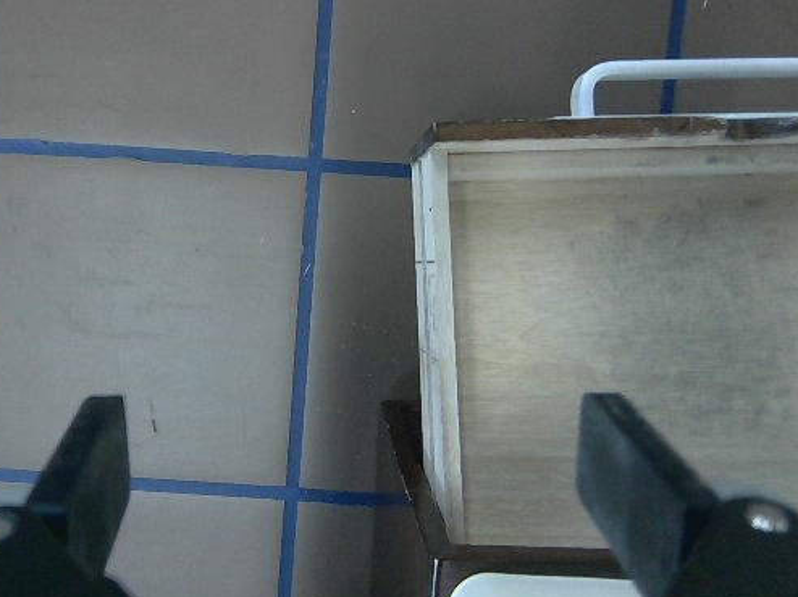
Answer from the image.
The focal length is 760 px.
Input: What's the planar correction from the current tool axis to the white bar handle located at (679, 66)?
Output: The alignment correction needed for the white bar handle located at (679, 66) in gripper coordinates is 17.9 cm right and 6.7 cm up.
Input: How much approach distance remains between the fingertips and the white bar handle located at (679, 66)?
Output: The forward offset of the white bar handle located at (679, 66) from the gripper's fingertips along the gripper's axis is 25.3 cm.
